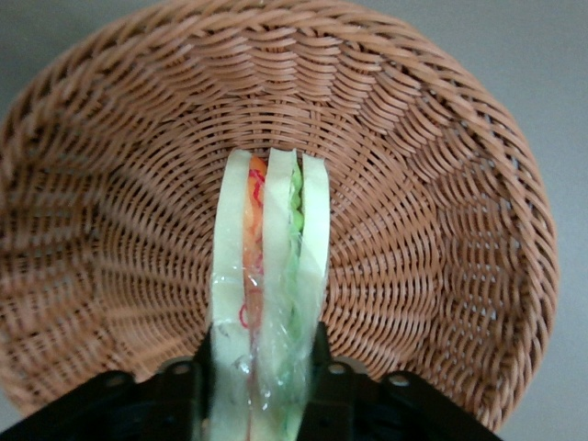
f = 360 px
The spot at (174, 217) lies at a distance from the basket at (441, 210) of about 15 centimetres.
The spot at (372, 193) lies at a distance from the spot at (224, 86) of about 10 centimetres.
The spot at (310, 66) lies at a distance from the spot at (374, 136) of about 5 centimetres.
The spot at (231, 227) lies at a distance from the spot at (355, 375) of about 8 centimetres.
